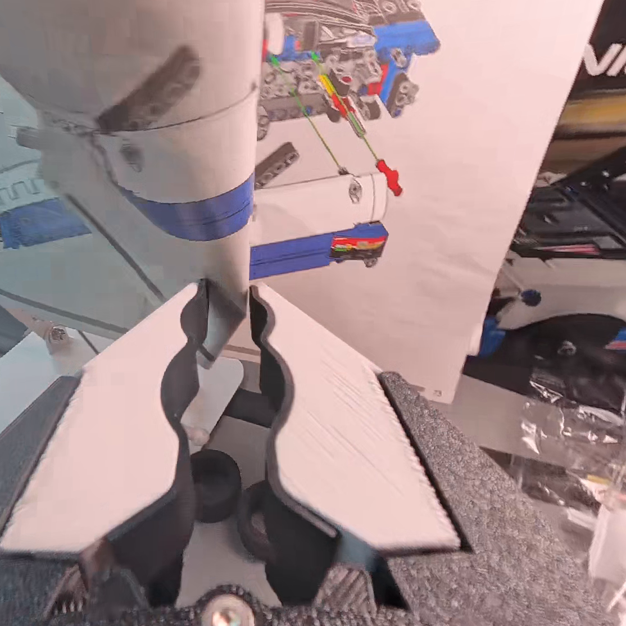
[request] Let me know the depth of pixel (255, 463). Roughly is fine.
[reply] It's about 0.32 meters away.
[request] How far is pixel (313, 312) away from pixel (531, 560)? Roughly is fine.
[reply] approx 0.12 meters
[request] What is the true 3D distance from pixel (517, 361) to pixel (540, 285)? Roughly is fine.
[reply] Approximately 0.07 meters.
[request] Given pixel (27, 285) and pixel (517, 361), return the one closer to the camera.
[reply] Pixel (27, 285) is nearer.
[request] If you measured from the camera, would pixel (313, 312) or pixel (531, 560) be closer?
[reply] That's pixel (531, 560).
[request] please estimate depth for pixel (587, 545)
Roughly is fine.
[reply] 0.29 meters.
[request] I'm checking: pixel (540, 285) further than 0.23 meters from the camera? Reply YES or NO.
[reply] YES
